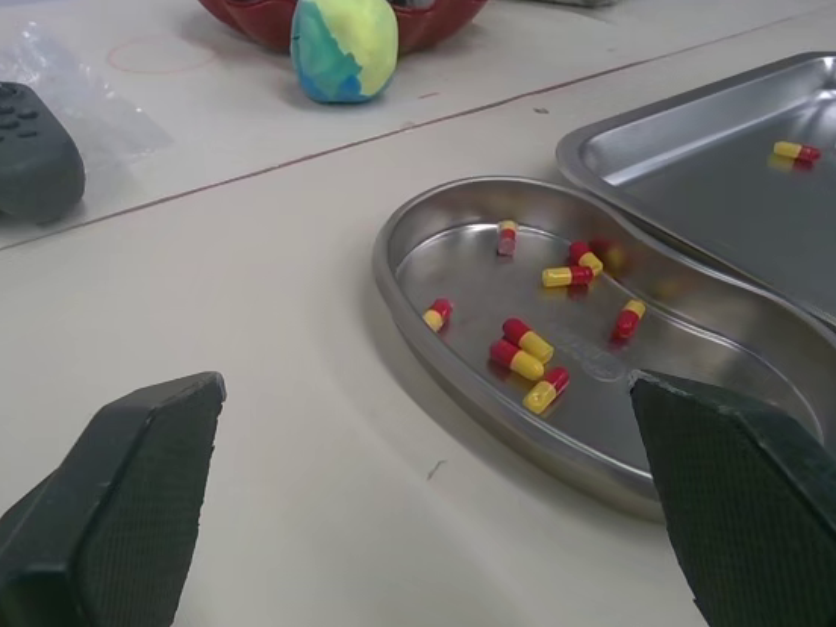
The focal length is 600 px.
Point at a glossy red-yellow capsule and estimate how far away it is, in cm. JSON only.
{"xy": [520, 335], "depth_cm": 21.4}
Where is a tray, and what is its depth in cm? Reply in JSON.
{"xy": [715, 329], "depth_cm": 22.1}
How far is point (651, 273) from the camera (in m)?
0.233
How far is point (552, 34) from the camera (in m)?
0.495
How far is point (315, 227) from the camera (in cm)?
26.8
